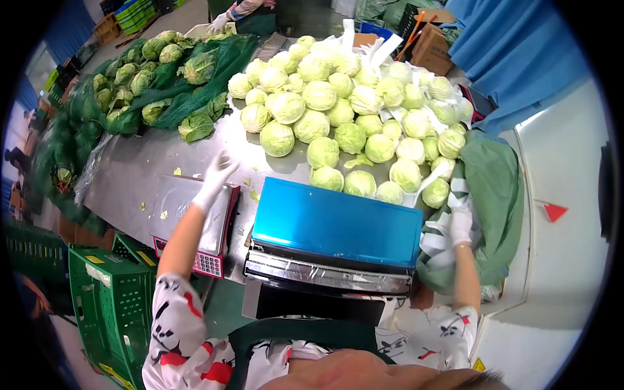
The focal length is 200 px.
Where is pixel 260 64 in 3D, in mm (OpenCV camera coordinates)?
(-192, -513, 663)

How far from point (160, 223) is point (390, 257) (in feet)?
2.448

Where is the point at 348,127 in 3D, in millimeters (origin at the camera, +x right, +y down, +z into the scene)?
(144, -239, 687)

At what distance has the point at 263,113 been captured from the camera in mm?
686

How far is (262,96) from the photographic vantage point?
2.376 ft

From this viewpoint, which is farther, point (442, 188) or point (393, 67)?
point (393, 67)

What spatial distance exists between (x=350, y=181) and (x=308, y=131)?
224 millimetres

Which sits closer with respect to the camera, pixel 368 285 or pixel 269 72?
pixel 368 285

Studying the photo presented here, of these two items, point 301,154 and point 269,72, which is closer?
point 269,72

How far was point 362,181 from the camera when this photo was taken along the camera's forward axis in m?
0.625

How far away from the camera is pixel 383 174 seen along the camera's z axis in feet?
2.614

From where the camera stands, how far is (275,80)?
631 millimetres

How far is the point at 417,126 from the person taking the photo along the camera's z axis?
0.664 meters

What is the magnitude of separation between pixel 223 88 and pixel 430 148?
0.968m

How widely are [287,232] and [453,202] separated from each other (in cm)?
58.1

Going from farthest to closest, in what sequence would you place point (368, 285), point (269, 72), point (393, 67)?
point (393, 67) > point (269, 72) > point (368, 285)

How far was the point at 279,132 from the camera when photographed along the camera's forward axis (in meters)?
0.641

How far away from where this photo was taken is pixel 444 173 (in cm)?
66.1

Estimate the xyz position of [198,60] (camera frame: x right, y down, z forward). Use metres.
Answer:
(-0.516, -0.625, 0.681)

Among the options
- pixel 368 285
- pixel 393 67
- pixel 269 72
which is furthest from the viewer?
pixel 393 67

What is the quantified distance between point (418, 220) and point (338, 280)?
0.293 meters

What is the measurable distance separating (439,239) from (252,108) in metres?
0.821

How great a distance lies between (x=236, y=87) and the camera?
711 mm
